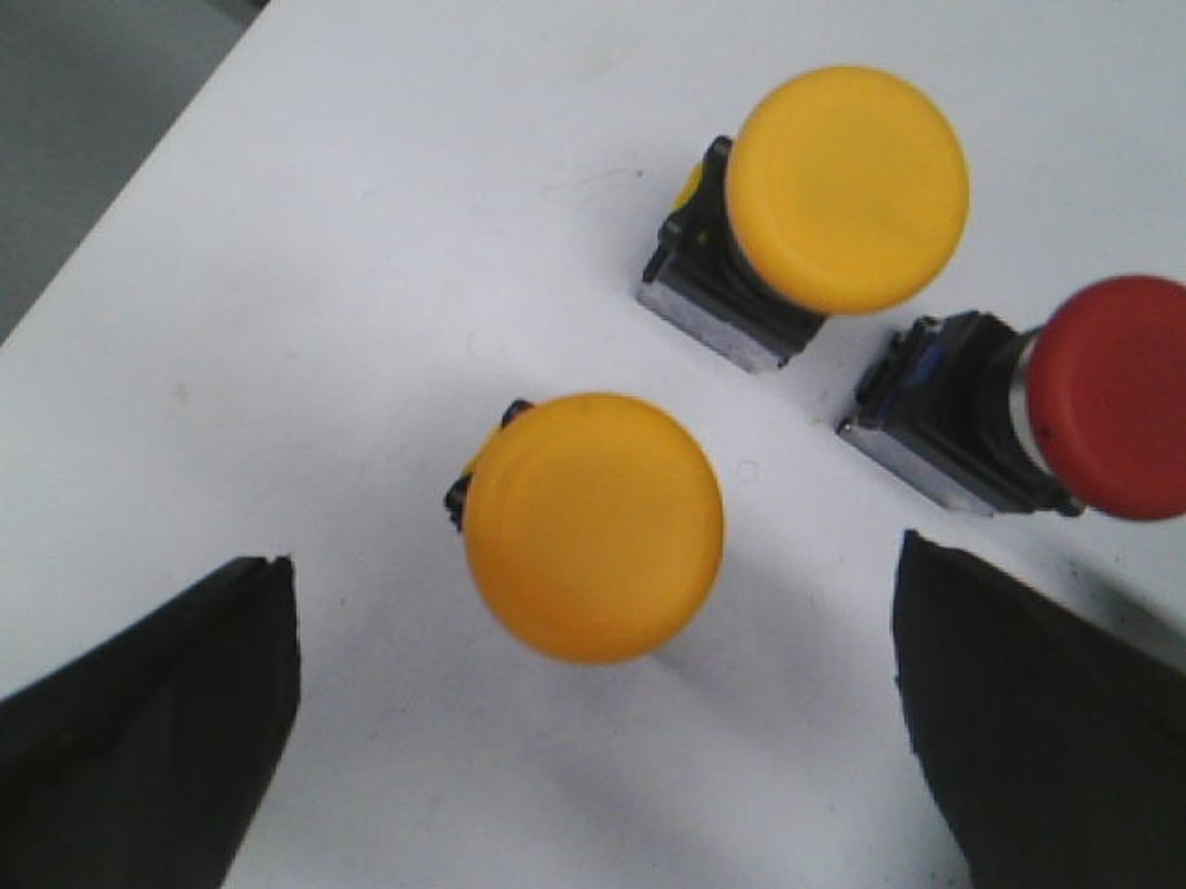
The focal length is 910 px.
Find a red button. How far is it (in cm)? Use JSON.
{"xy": [1105, 384], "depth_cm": 14.3}
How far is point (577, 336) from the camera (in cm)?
20.9
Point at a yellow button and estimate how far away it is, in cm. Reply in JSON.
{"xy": [845, 175], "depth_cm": 14.0}
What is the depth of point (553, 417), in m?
0.132
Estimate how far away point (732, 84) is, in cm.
22.0
